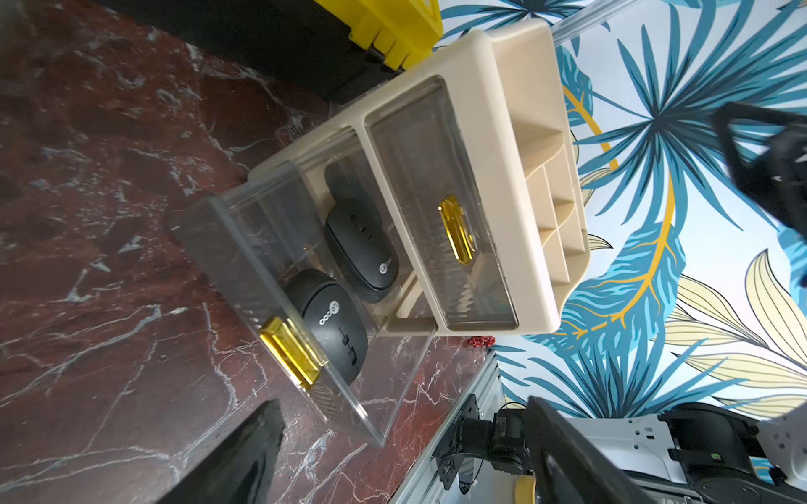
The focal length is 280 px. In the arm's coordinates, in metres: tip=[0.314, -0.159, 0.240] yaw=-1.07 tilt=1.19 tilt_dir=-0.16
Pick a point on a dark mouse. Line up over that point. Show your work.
Dark mouse: at (317, 296)
Going straight down, the gripper lands at: (153, 385)
Gap right in the picture ≈ 0.047 m
Gap up in the picture ≈ 0.057 m
Picture right, in the arm's axes = (cos(yaw), sin(yaw)) = (cos(-1.07), sin(-1.07)) = (0.480, -0.877)
Picture up, in the arm's axes = (-sin(yaw), cos(yaw)) = (0.877, 0.480)
Move = gap right × picture right + gap up × picture up = 0.047 × (0.480, -0.877) + 0.057 × (0.877, 0.480) = (0.073, -0.014) m
Goal = tip + move = (0.314, -0.159) + (0.073, -0.014) = (0.387, -0.173) m
Length of the move = √(0.073² + (-0.014)²) = 0.074 m
Lined up before the move (within 0.02 m)? 0.074 ≥ 0.02, so no
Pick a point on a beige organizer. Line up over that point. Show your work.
Beige organizer: at (460, 135)
Going straight down, the gripper lands at: (153, 385)
Gap right in the picture ≈ 0.052 m
Gap up in the picture ≈ 0.140 m
Picture right, in the arm's axes = (cos(yaw), sin(yaw)) = (cos(-1.07), sin(-1.07)) = (0.480, -0.877)
Picture up, in the arm's axes = (-sin(yaw), cos(yaw)) = (0.877, 0.480)
Move = gap right × picture right + gap up × picture up = 0.052 × (0.480, -0.877) + 0.140 × (0.877, 0.480) = (0.148, 0.022) m
Goal = tip + move = (0.314, -0.159) + (0.148, 0.022) = (0.462, -0.137) m
Length of the move = √(0.148² + 0.022²) = 0.150 m
Lined up before the move (within 0.02 m)? 0.150 ≥ 0.02, so no
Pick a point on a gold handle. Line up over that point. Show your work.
Gold handle: at (460, 238)
Going straight down, the gripper lands at: (153, 385)
Gap right in the picture ≈ 0.092 m
Gap up in the picture ≈ 0.092 m
Picture right, in the arm's axes = (cos(yaw), sin(yaw)) = (cos(-1.07), sin(-1.07)) = (0.480, -0.877)
Picture up, in the arm's axes = (-sin(yaw), cos(yaw)) = (0.877, 0.480)
Move = gap right × picture right + gap up × picture up = 0.092 × (0.480, -0.877) + 0.092 × (0.877, 0.480) = (0.125, -0.037) m
Goal = tip + move = (0.314, -0.159) + (0.125, -0.037) = (0.439, -0.196) m
Length of the move = √(0.125² + (-0.037)²) = 0.130 m
Lined up before the move (within 0.02 m)? 0.130 ≥ 0.02, so no
